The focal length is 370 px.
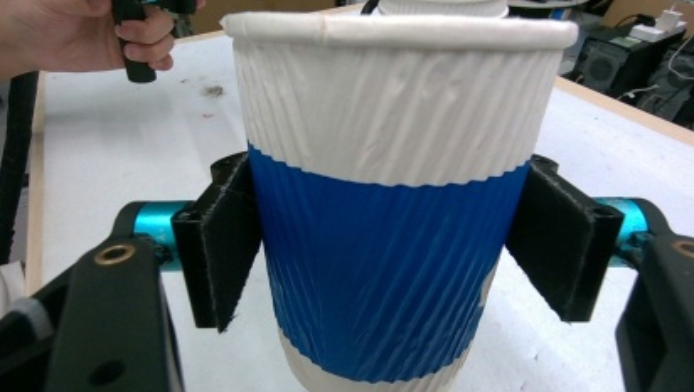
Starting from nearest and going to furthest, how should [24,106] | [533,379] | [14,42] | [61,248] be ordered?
[533,379] < [61,248] < [14,42] < [24,106]

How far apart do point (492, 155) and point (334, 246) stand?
3.2 centimetres

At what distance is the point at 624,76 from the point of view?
51.48 inches

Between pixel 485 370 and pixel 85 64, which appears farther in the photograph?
pixel 85 64

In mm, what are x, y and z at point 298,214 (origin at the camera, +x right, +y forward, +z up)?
(-9, 68, -3)

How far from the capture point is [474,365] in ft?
0.62

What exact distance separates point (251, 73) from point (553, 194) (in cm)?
6.6

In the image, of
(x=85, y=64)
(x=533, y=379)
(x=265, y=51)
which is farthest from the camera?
(x=85, y=64)

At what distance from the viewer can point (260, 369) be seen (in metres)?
0.19

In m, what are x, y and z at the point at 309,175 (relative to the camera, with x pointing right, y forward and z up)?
(-0.006, 0.063, 0.003)

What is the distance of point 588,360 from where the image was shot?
0.19 m

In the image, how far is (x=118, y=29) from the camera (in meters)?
0.29

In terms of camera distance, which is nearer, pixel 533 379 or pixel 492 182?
pixel 492 182

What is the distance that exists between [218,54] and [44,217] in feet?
1.02

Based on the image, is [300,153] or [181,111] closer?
[300,153]

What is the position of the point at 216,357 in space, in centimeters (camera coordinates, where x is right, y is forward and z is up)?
(-6.9, 19.4, -8.6)

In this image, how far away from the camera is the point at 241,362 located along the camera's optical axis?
192 mm

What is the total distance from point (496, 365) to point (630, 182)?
21.0 cm

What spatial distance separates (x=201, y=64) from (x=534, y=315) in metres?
0.46

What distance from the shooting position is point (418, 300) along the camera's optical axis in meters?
0.07

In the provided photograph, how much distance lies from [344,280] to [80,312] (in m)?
0.04

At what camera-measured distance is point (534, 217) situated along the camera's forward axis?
3.33 inches

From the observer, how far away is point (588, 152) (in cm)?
32.3
